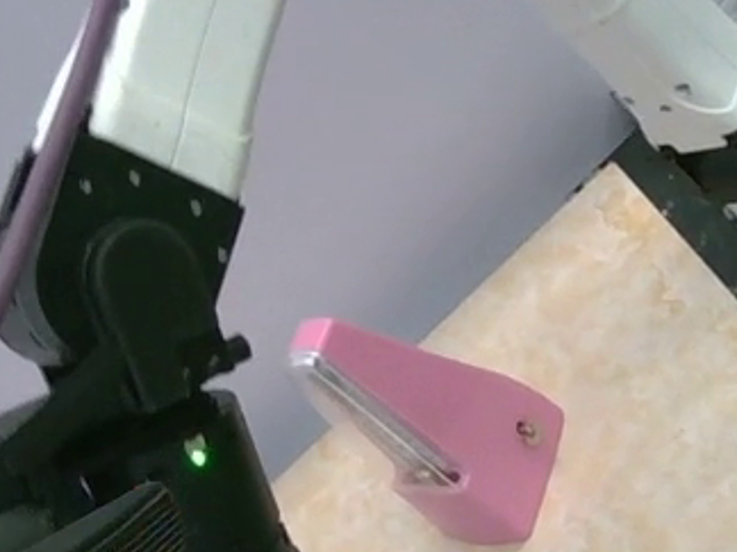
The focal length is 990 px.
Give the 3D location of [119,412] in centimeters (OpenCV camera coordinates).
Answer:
(-7.4, 4.1, 30.2)

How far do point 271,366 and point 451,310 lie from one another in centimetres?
18.2

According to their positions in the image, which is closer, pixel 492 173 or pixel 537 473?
pixel 537 473

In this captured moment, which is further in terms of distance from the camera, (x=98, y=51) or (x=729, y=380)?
(x=729, y=380)

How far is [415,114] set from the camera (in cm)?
84.8

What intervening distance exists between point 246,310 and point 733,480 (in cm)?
49.1

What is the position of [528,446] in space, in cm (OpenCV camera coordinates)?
(11.3, 12.0, 67.7)

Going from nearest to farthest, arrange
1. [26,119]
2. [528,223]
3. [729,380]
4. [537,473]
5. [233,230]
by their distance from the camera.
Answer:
[233,230] < [729,380] < [537,473] < [26,119] < [528,223]

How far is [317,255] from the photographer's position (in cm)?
90.1

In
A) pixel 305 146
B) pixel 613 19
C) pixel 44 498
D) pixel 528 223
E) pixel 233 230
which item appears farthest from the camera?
pixel 528 223

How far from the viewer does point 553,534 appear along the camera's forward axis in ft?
2.124

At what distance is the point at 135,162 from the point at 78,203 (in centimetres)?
2.2

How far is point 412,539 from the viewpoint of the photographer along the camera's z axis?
751mm

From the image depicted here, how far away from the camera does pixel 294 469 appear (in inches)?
36.77

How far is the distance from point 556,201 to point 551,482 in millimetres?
331

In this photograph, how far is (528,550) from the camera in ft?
2.150

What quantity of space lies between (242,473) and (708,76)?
12.16 inches

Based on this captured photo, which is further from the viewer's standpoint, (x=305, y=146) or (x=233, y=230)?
(x=305, y=146)

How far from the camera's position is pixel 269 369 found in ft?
3.133

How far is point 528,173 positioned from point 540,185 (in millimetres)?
17

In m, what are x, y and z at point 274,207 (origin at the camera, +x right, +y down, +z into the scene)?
(-0.078, -0.057, 0.871)

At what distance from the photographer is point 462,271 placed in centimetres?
94.0

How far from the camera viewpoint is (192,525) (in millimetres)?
317
